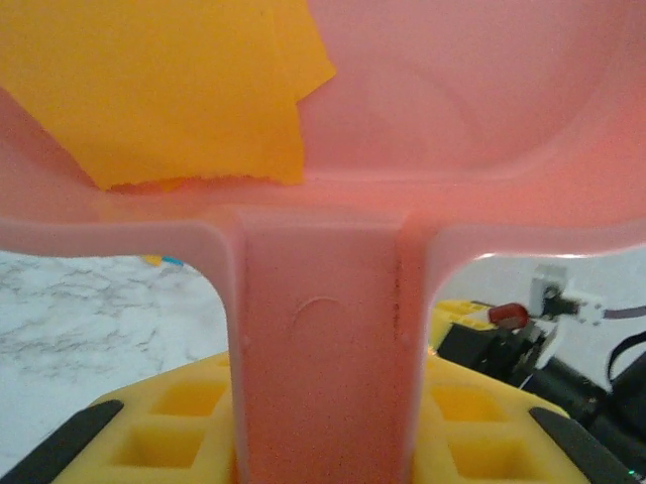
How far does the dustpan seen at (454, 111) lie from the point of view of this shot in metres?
0.079 m
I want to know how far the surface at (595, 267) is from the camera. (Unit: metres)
0.659 m
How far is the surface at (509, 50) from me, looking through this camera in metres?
0.076 m
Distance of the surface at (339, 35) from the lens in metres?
0.077 m
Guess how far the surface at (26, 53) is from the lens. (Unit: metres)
0.067 m
